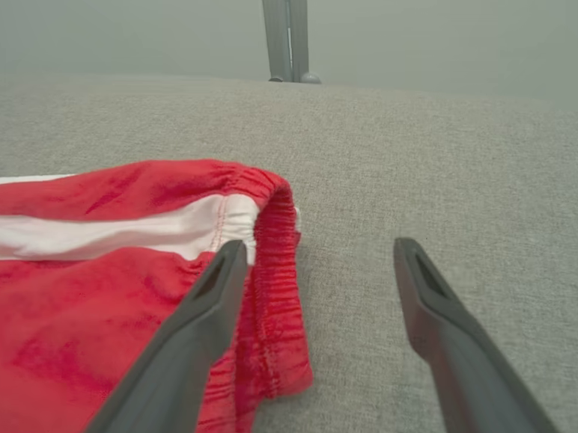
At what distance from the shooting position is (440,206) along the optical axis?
0.212 meters

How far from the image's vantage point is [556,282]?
17.3cm

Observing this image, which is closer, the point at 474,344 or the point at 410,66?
the point at 474,344

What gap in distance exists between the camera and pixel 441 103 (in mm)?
299

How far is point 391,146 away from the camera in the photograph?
0.844 ft

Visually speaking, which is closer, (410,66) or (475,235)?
(475,235)

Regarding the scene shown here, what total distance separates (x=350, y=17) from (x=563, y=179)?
1.411ft

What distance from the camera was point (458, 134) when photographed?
0.266 metres

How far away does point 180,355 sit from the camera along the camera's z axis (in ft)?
0.237

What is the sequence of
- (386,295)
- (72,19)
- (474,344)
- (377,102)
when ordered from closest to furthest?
(474,344), (386,295), (377,102), (72,19)

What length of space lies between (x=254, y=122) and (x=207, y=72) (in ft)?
1.397

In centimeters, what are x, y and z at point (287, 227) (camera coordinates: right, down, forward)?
(-0.1, 0.5, 16.7)

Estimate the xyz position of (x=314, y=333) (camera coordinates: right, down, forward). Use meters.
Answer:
(0.011, 0.052, 0.162)

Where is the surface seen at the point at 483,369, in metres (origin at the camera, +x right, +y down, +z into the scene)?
(0.036, 0.029, 0.066)

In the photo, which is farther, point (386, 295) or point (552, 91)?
point (552, 91)

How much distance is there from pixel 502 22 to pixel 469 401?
23.56 inches

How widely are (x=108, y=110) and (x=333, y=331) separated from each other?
0.273 m

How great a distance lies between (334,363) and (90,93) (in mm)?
331

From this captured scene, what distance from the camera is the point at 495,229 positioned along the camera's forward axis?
0.651 ft

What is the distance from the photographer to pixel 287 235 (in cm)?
16.6

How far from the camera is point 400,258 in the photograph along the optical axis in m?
0.101

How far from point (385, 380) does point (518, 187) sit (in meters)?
0.154

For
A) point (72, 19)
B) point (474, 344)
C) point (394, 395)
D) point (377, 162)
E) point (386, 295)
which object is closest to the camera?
point (474, 344)
